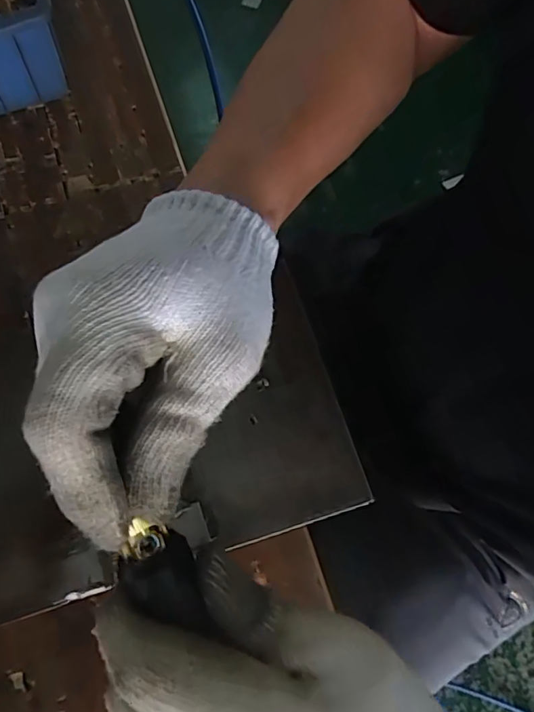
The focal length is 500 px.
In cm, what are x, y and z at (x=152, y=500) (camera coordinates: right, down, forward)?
(-4.0, 4.9, 16.7)

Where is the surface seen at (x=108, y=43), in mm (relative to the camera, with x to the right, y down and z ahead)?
(-136, -265, 403)

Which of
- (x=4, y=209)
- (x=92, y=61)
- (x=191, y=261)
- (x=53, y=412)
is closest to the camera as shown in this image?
(x=53, y=412)

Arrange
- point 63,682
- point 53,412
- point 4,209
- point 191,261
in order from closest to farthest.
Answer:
point 53,412, point 191,261, point 63,682, point 4,209

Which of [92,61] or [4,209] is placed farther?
[92,61]

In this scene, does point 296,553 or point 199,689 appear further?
point 296,553

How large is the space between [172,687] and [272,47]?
317 millimetres

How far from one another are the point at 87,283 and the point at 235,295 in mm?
54

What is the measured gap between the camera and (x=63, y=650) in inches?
11.51

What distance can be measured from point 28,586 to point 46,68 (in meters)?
0.362

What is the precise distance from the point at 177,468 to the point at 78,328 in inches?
2.42

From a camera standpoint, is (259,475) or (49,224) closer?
(259,475)

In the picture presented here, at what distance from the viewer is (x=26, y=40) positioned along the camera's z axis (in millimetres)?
316

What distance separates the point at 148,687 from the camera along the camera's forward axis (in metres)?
0.154

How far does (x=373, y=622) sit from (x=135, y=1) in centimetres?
103.0

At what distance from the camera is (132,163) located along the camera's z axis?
1.261 feet

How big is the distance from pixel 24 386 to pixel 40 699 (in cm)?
19.2

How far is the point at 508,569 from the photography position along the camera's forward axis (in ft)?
1.479

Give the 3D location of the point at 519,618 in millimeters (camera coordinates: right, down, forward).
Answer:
(202, 216, 457)

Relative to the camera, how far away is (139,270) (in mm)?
163

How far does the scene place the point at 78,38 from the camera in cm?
39.5

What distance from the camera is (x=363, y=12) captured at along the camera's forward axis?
11.45 inches

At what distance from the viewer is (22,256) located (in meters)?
0.353
